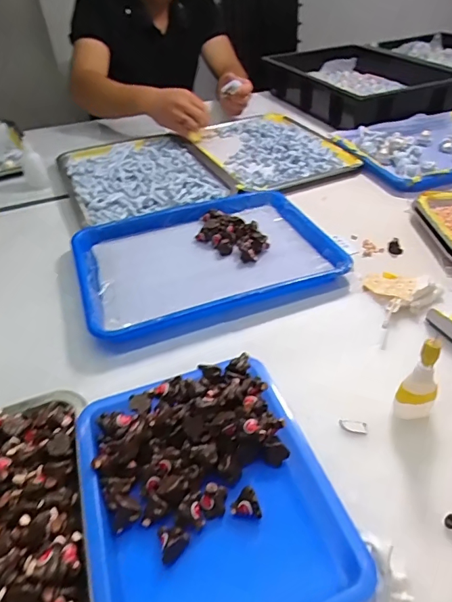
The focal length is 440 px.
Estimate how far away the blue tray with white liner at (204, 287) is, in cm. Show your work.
Edge pixels: (84, 317), (349, 254)
Real size ≈ 37.4 cm
Size in the image = √((349 - 84)² + (317 - 254)²) = 272 px
Distance from the camera = focal length × real size / size in the image = 440 × 37.4 / 272 = 60.5 cm
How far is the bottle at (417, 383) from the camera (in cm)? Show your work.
Edge pixels: (438, 339), (402, 418)
Real size ≈ 7.5 cm
Size in the image = √((438 - 402)² + (418 - 339)²) = 87 px
Distance from the camera = focal length × real size / size in the image = 440 × 7.5 / 87 = 37.9 cm
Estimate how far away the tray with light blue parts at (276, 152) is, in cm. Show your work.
Edge pixels: (192, 141), (361, 166)
Real size ≈ 35.8 cm
Size in the image = √((361 - 192)² + (166 - 141)²) = 171 px
Distance from the camera = focal length × real size / size in the image = 440 × 35.8 / 171 = 92.1 cm
